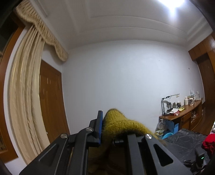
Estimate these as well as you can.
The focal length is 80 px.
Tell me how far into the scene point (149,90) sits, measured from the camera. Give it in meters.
1.79 meters

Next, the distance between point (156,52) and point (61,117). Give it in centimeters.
292 centimeters

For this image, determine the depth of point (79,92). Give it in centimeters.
176 centimeters

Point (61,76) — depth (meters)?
1.81 meters

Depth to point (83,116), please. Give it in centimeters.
169 centimeters

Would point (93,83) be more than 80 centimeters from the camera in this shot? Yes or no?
yes

